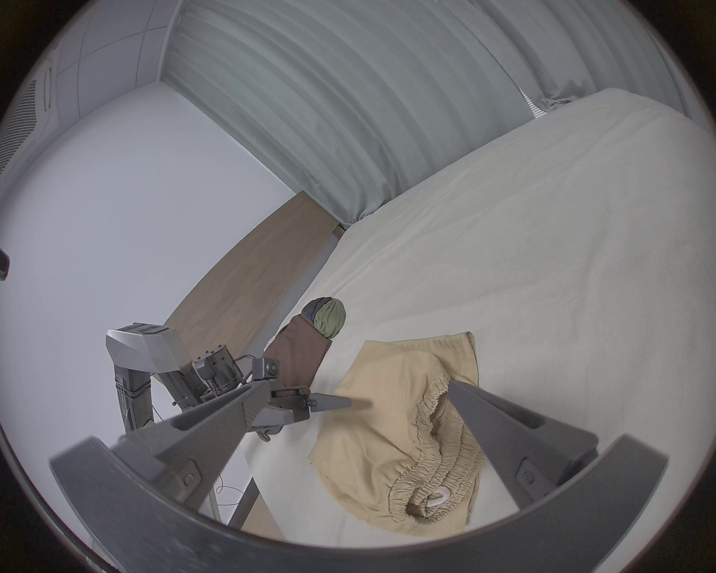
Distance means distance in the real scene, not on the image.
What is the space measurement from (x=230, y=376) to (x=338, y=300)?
1.489 ft

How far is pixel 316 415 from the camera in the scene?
1.182ft

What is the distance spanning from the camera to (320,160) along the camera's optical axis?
1165 millimetres

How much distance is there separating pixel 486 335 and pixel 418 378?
4.32 inches

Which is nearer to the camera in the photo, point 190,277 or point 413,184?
point 190,277

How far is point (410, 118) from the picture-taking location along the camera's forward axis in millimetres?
792

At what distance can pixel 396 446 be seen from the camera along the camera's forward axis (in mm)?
193

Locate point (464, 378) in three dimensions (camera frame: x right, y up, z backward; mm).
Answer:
(131, -111, -204)

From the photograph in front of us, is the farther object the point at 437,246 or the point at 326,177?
the point at 326,177

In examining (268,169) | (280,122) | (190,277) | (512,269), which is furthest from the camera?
(268,169)

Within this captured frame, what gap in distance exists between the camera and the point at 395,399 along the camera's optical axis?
242mm

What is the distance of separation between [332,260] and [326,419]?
0.934 metres

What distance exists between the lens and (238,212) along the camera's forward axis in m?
1.071

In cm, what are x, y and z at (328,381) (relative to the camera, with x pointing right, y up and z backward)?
(-6.6, -21.7, -42.0)

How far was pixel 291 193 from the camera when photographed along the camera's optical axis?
53.86 inches

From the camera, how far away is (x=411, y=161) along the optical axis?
38.80 inches

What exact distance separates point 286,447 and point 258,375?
0.262m

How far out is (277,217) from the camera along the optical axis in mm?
1192

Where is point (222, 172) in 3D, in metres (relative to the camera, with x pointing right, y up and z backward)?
(-0.926, 0.795, -1.044)

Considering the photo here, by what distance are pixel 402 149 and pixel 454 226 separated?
79.5cm

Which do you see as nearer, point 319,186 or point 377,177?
point 377,177

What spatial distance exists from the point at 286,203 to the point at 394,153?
795 millimetres

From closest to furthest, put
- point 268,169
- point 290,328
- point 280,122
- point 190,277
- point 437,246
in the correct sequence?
point 437,246, point 290,328, point 190,277, point 280,122, point 268,169
